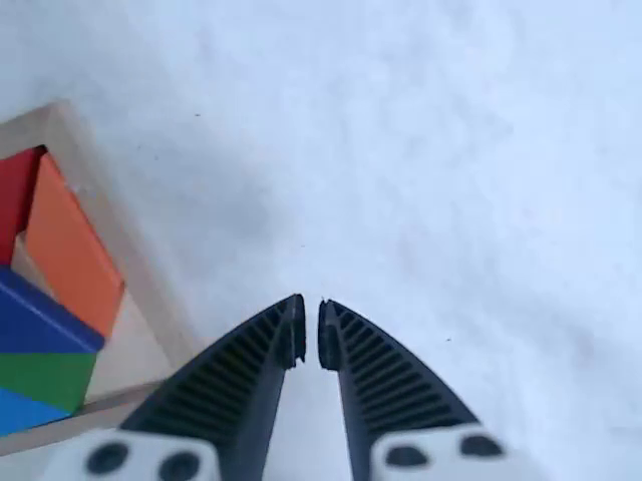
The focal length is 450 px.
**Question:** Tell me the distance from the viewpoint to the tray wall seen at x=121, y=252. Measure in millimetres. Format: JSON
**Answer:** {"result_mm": 168}

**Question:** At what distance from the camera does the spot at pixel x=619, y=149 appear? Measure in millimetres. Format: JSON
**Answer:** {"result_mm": 147}

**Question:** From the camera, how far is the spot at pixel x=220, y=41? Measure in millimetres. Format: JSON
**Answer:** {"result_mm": 141}

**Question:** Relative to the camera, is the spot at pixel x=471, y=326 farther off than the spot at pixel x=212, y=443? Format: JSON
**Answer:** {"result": true}

